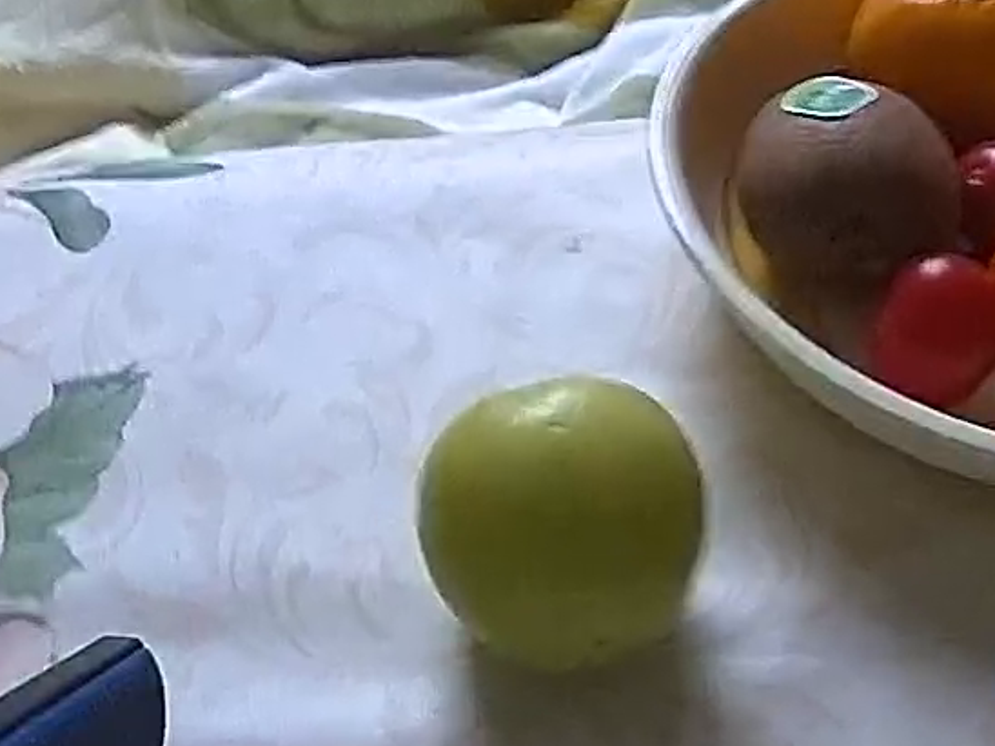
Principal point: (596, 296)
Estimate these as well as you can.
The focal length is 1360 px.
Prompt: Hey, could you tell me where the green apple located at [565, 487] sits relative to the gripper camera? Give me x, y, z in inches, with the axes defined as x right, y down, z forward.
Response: -0.1, 1.0, 9.2

